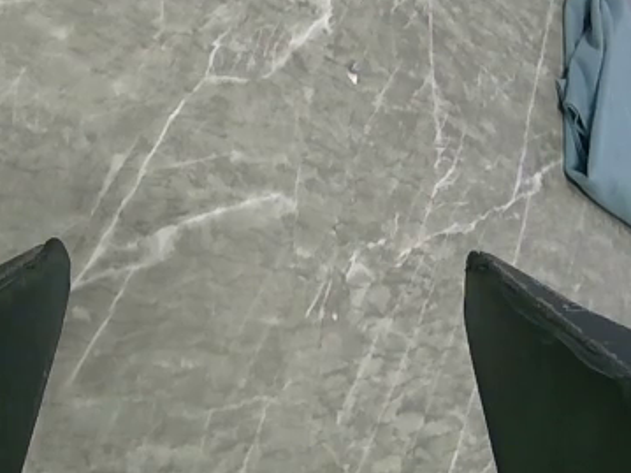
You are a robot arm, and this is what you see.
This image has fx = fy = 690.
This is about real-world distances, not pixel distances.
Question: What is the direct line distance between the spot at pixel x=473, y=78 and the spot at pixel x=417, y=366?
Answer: 24 cm

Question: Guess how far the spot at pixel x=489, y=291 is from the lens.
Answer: 13 cm

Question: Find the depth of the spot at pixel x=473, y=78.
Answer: 56 cm

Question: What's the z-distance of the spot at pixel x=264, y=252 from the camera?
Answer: 38 cm

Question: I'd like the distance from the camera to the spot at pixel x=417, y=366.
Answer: 46 cm

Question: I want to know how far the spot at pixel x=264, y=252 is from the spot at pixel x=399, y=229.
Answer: 12 cm

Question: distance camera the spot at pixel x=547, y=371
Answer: 10 cm

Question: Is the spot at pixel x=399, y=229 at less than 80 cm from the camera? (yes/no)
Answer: Yes

